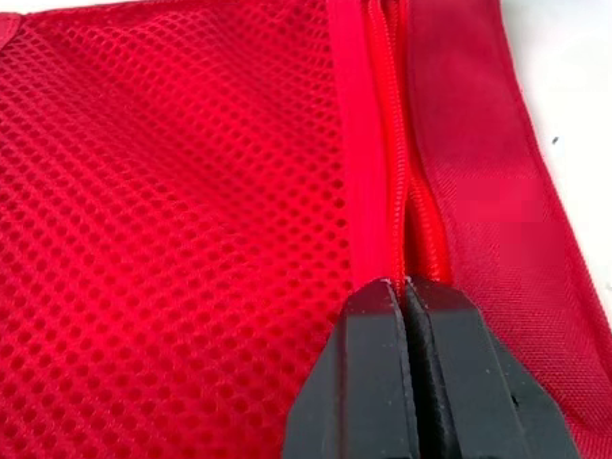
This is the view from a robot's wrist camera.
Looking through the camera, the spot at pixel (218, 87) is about 141 mm away.
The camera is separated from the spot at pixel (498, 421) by 58 mm.
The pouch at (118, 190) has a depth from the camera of 126 mm.
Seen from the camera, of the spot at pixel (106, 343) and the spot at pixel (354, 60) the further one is the spot at pixel (354, 60).
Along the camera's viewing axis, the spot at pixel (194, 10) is 161 mm out.
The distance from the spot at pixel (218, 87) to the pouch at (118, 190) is 37 mm.
